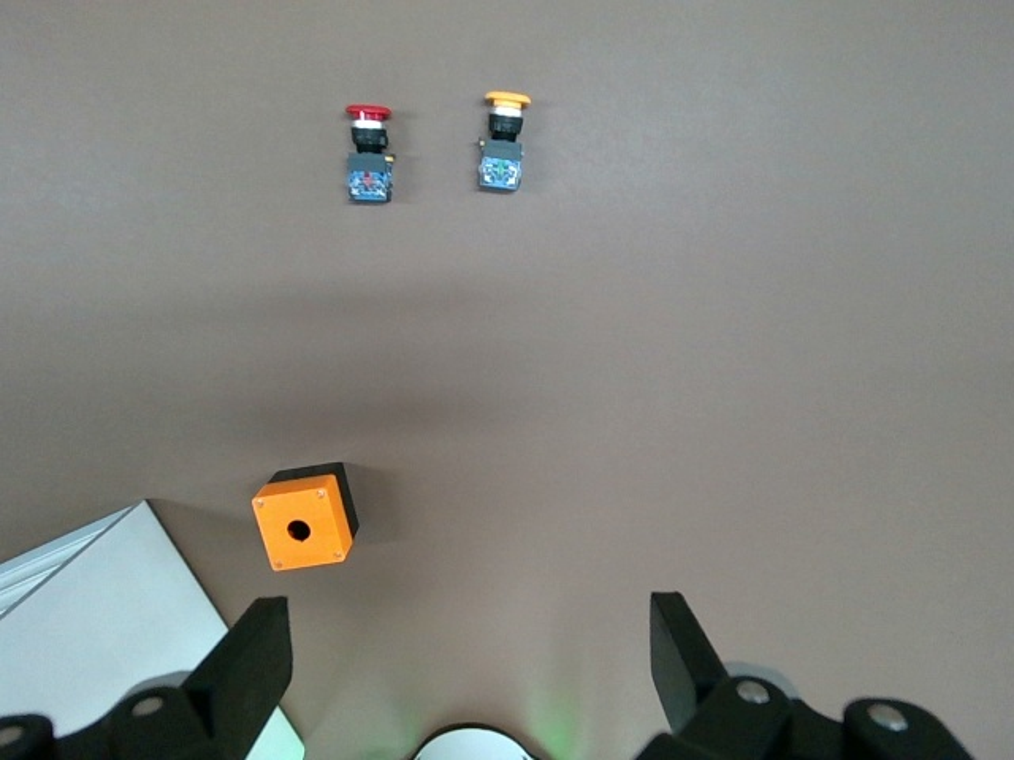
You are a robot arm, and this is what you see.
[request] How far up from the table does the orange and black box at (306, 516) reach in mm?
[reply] 64 mm
